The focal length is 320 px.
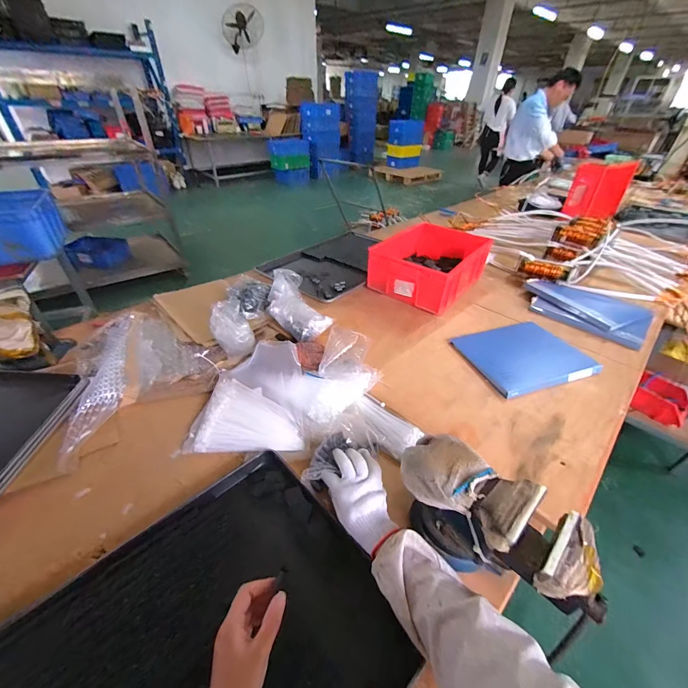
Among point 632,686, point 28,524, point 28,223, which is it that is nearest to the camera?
point 28,524

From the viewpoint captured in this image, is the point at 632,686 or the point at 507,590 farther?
the point at 632,686

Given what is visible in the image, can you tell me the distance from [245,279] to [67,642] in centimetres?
91.4

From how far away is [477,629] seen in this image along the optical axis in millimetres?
325

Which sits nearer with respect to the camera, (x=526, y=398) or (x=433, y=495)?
(x=433, y=495)

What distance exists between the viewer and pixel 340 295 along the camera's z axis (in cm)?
110.8

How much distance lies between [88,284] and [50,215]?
103.0 centimetres

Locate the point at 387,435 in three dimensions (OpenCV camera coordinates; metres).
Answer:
(0.093, 0.192, 0.660)

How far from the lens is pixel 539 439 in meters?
0.651

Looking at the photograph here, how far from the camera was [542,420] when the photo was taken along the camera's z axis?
688mm

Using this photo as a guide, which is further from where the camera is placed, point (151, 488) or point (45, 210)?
point (45, 210)

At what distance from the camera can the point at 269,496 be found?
0.551m

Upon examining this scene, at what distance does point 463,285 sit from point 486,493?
86.2cm

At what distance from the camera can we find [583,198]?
177.5 cm

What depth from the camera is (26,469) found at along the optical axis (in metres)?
0.572

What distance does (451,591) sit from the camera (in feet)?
1.218

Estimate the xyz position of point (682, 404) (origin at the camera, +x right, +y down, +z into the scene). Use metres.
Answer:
(1.522, 0.274, 1.402)

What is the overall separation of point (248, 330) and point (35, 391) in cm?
49.1

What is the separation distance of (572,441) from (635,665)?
808 millimetres

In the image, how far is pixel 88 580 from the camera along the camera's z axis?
43.6 cm

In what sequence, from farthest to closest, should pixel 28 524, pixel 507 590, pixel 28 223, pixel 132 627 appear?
pixel 28 223, pixel 28 524, pixel 507 590, pixel 132 627

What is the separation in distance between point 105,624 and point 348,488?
1.167 ft

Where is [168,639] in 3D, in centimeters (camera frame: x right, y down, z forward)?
(-22.9, 38.8, 40.9)
